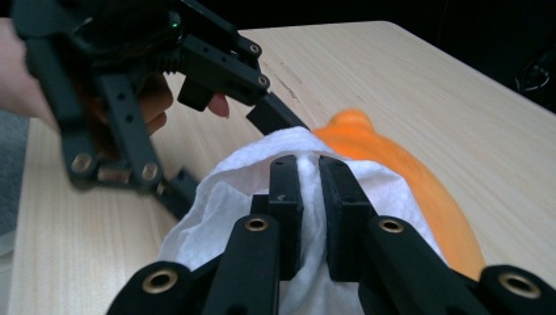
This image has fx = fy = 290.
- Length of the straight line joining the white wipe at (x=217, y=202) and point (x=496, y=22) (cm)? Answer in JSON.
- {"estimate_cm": 162.2}
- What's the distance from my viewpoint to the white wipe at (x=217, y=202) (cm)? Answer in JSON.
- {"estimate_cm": 9.4}
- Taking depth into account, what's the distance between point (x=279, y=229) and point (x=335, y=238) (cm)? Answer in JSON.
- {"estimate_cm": 1.6}
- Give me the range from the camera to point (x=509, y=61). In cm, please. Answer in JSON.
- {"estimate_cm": 128.9}
